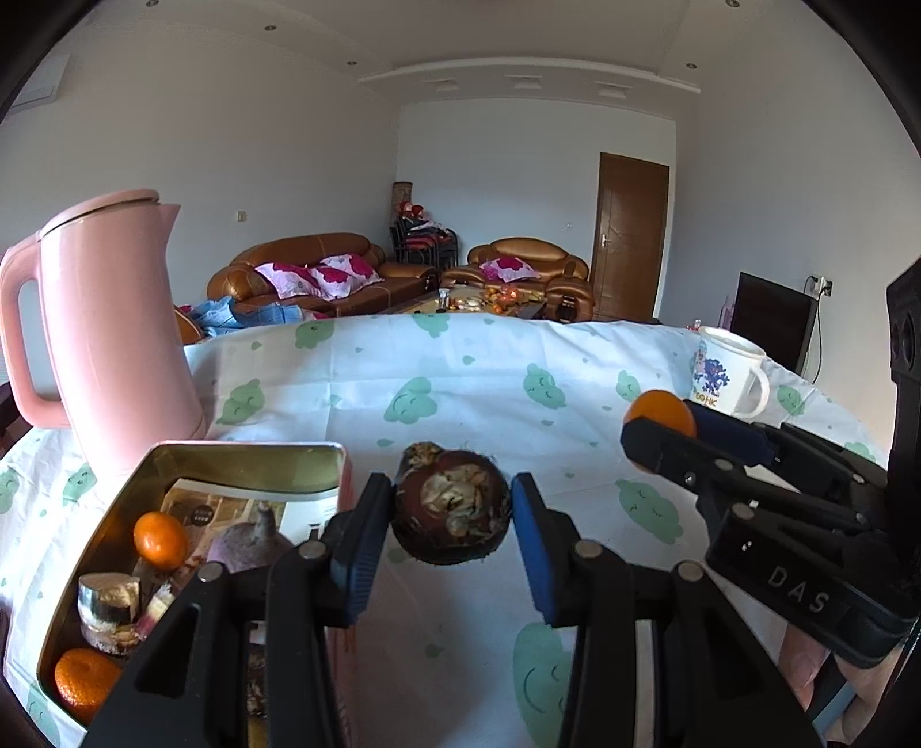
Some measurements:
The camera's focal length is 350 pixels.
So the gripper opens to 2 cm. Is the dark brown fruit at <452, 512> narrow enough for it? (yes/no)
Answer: No.
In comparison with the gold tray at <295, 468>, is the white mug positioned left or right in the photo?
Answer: Right.
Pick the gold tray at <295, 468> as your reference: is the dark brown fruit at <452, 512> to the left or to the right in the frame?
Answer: Right.
